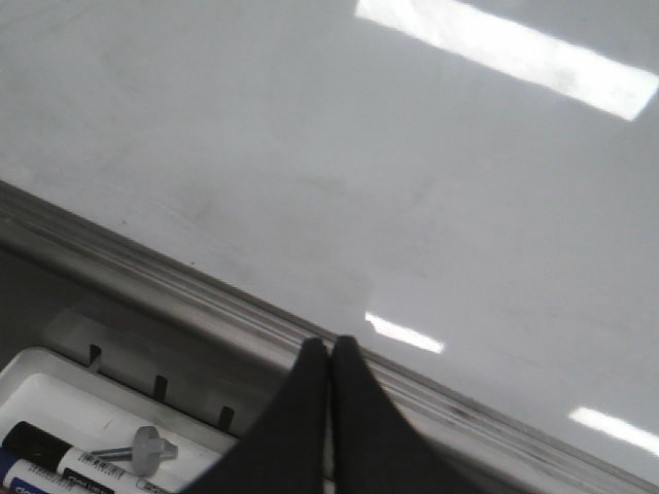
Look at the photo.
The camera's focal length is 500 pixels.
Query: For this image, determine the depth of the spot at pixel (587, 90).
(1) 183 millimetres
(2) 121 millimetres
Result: 1
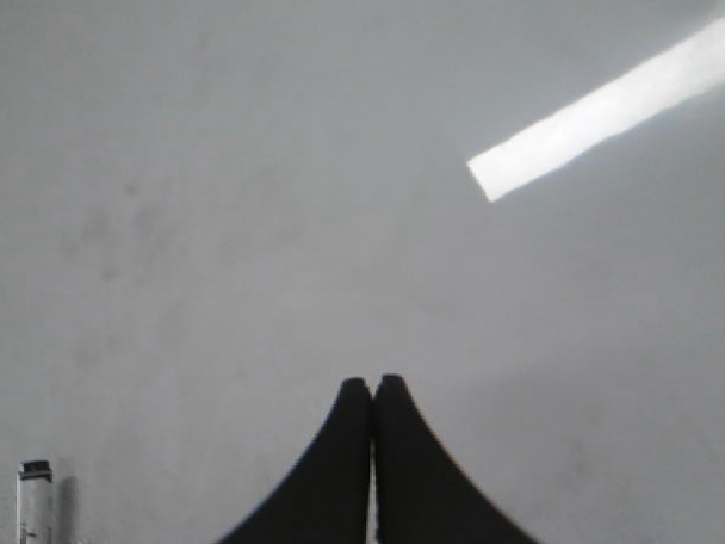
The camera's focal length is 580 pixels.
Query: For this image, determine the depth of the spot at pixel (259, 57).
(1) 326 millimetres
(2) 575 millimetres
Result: 1
